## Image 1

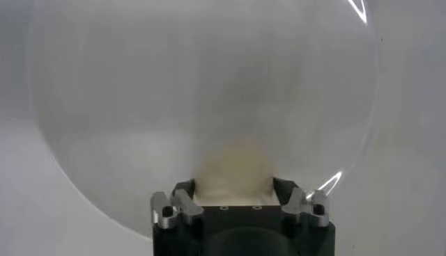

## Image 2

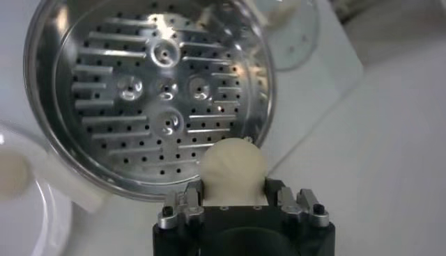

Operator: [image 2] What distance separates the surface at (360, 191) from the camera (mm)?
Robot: 679mm
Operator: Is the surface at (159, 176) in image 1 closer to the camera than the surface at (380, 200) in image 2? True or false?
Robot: True
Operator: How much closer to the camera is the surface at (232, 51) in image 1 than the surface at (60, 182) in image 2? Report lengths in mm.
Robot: 35mm
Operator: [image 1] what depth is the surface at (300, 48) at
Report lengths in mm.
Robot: 228mm
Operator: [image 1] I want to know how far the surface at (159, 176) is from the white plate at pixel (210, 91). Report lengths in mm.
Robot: 96mm
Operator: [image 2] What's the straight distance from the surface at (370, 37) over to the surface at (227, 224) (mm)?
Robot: 1117mm
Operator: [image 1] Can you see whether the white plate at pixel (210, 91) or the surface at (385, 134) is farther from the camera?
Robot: The surface at (385, 134)
